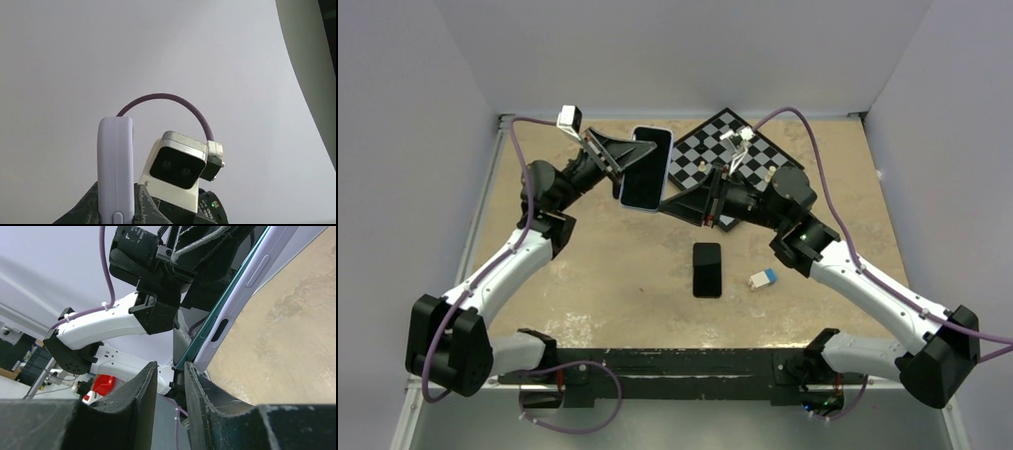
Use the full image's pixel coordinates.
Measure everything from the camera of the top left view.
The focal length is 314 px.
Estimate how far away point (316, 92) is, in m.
2.308
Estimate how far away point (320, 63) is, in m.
2.280
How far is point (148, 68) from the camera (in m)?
0.791
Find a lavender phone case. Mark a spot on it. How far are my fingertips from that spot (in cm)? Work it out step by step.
Where the fingertips would meet: pixel (120, 188), depth ~ 14.8 cm
Lavender phone case: pixel (115, 156), depth ~ 10.9 cm
Forward = object depth - fingertip depth = 10.9 - 14.8 = -3.9 cm
Right of the fingertips ~ 0.0 cm
Down from the fingertips ~ -1.8 cm
Straight-line distance = sqrt(forward**2 + right**2 + down**2) = sqrt((-3.9)**2 + 0.0**2 + (-1.8)**2) = 4.3 cm
